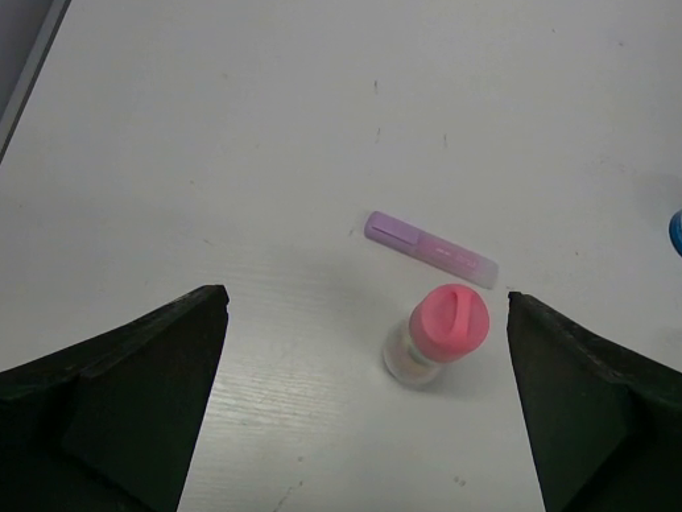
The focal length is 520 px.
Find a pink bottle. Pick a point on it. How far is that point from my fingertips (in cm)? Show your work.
Where the fingertips would meet: pixel (364, 301), depth ≈ 14.9 cm
Pink bottle: pixel (447, 325), depth ≈ 28.8 cm
Ahead = object depth - fingertip depth = 28.8 - 14.9 = 13.9 cm
Right of the fingertips ≈ 4.1 cm
Down from the fingertips ≈ 2.9 cm
Straight-line distance = sqrt(ahead^2 + right^2 + down^2) = sqrt(13.9^2 + 4.1^2 + 2.9^2) = 14.8 cm
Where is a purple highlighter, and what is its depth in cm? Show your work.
Position in the image: (383, 228)
Edges: (367, 222), (496, 277)
Apparent span = sqrt((496 - 367)^2 + (277 - 222)^2) = 140 px
Real span ≈ 12.0 cm
Depth = focal length * real span / apparent span = 520 * 12.0 / 140 = 44.6 cm
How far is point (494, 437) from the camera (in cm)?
39.5
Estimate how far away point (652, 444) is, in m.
0.068
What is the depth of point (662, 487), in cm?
6.6
